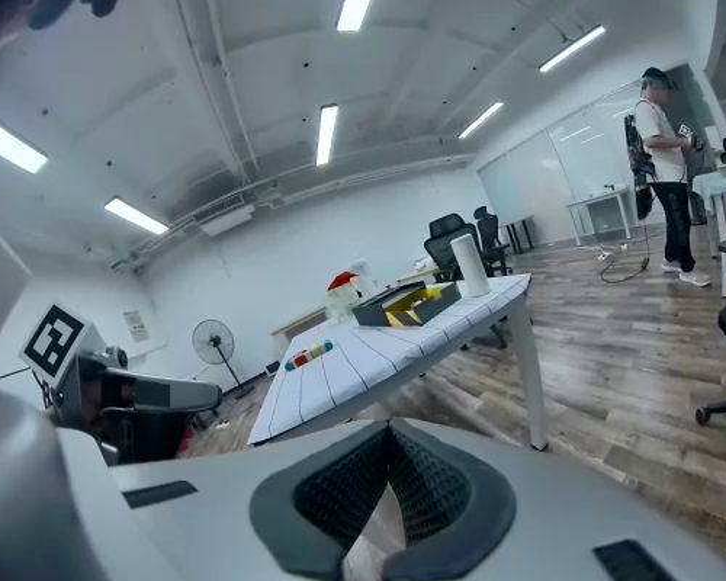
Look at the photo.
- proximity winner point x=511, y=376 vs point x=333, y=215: Point x=511, y=376.
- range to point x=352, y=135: 3.95 m.
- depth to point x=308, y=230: 4.34 m.
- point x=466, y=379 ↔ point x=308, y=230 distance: 3.95 m.
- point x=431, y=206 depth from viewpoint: 4.91 m.
